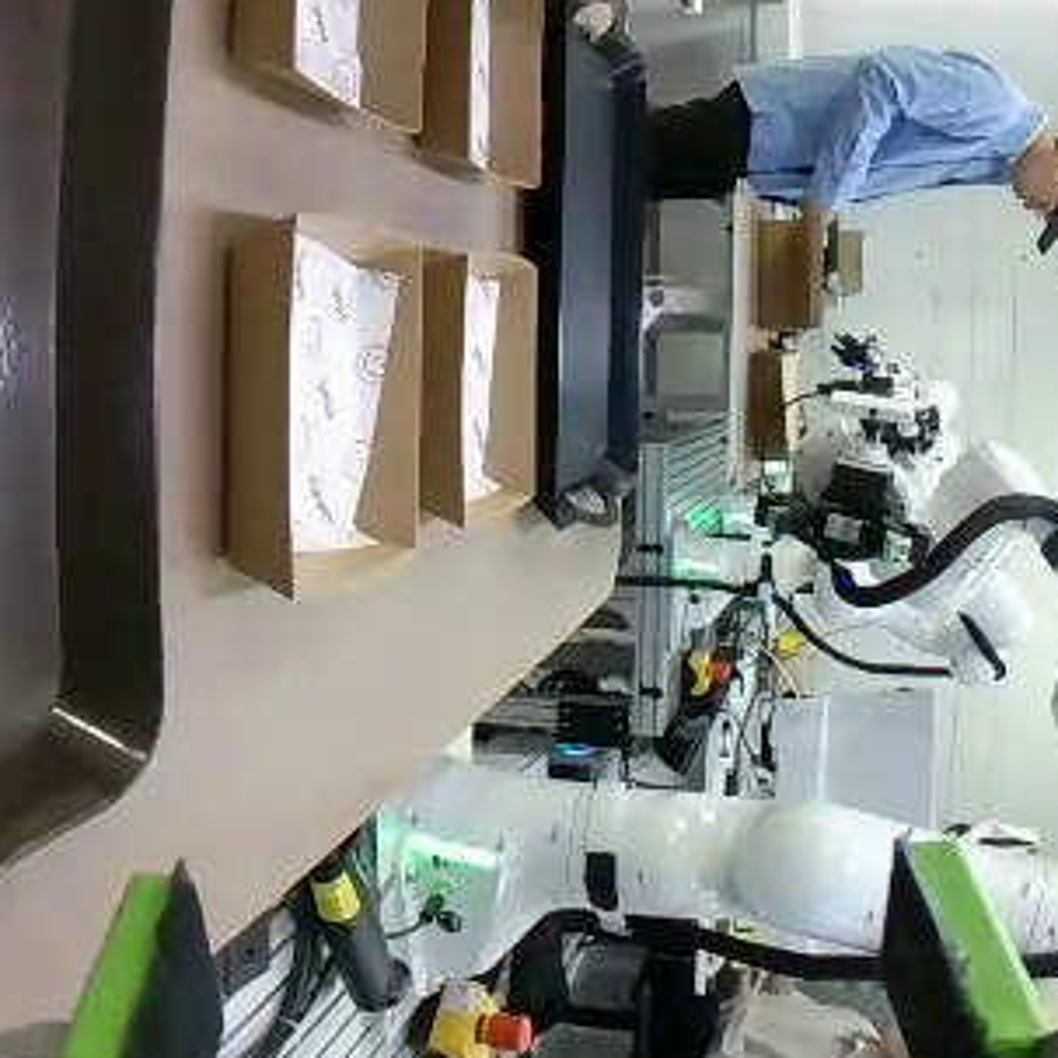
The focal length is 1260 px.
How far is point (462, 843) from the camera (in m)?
1.028
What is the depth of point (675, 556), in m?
2.515
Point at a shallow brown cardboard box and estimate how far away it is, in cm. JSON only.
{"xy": [511, 445], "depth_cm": 78.6}
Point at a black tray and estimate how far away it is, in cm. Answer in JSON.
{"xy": [581, 225], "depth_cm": 94.3}
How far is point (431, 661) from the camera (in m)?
0.688
